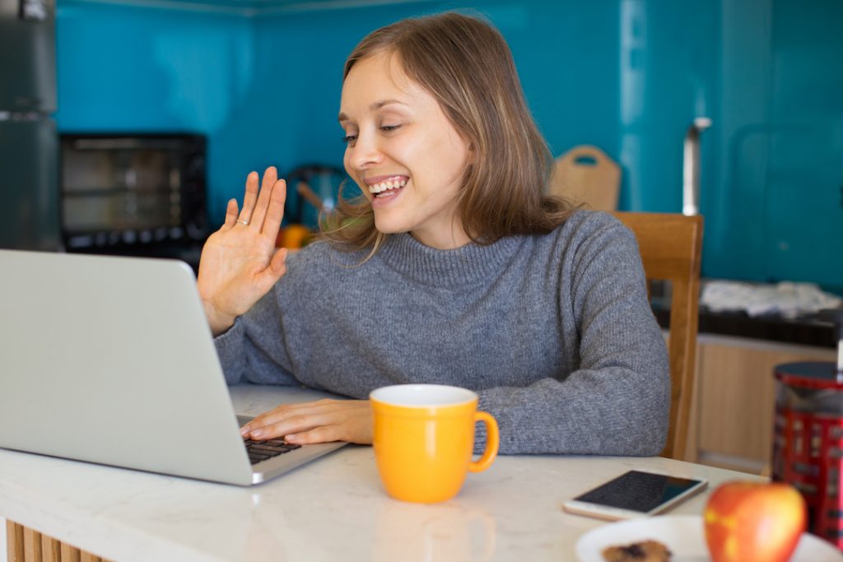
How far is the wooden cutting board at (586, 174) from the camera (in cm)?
306.4
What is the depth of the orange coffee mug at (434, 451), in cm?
83.9
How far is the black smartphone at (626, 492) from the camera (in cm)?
86.4
